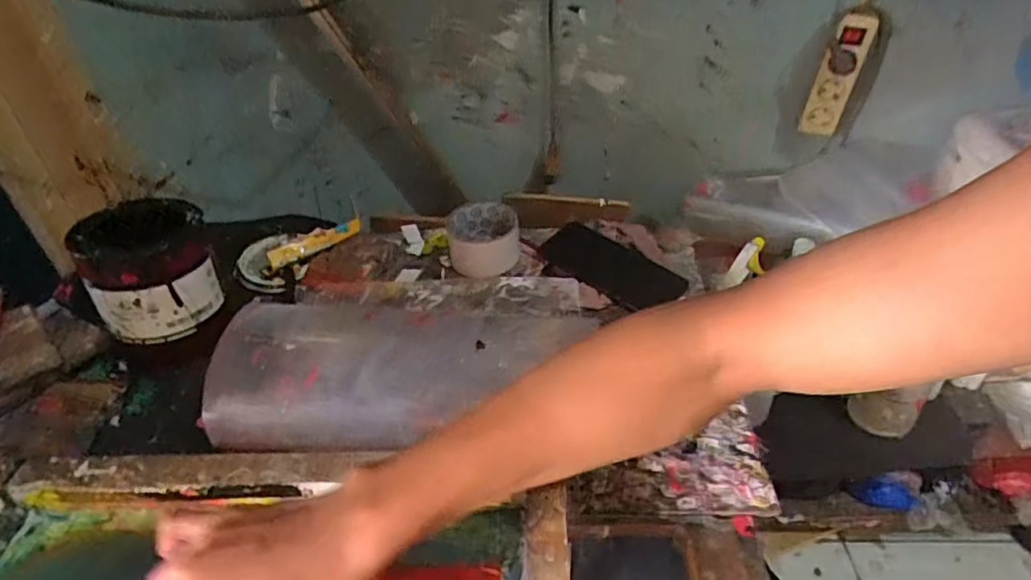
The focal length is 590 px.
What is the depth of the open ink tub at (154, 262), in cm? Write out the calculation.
Opposite edges: (125, 200), (175, 340)
Actual size ≈ 14.1 cm
Size in pixels = √((175 − 125)² + (340 − 200)²) = 149 px
Distance from the camera = focal length × actual size ÷ size in pixels = 590 × 14.1 ÷ 149 = 55.8 cm
